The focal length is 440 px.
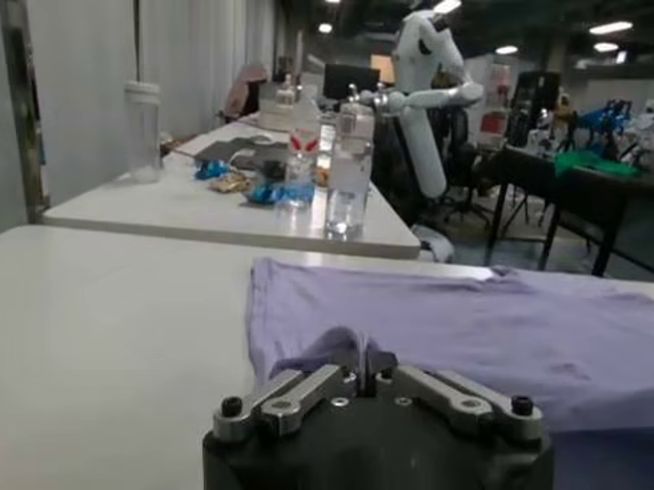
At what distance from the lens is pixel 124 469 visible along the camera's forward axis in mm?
269

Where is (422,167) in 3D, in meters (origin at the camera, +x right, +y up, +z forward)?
(0.483, 0.391, 2.195)

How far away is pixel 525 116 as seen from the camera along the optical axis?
16.595ft

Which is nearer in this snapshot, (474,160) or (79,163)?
(79,163)

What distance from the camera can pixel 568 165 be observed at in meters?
2.300

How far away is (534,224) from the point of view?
3845 millimetres

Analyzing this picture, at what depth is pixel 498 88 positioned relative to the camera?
507.3cm

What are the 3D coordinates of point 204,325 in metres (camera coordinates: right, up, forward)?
(-0.119, -0.078, 0.427)

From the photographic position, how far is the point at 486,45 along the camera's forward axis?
217.45 inches

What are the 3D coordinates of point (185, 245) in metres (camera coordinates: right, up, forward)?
(-0.196, -0.001, 0.612)

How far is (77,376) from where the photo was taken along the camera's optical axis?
13.47 inches

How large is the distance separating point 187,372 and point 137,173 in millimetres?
675

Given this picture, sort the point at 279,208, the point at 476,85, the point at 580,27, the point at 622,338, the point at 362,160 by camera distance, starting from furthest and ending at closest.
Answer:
the point at 580,27 > the point at 476,85 > the point at 279,208 > the point at 362,160 > the point at 622,338

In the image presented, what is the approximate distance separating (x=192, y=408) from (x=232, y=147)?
121.2 cm

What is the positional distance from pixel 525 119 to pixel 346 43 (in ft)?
7.957

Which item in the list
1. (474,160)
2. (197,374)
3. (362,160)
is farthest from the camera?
(474,160)

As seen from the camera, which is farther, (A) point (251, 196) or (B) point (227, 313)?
(A) point (251, 196)

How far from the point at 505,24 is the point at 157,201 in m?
5.982

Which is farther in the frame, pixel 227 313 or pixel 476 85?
pixel 476 85

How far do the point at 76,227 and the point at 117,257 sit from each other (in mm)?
166

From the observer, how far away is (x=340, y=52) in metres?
5.667

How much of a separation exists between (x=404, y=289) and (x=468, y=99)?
1.643 metres

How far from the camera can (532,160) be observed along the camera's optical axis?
2.601m
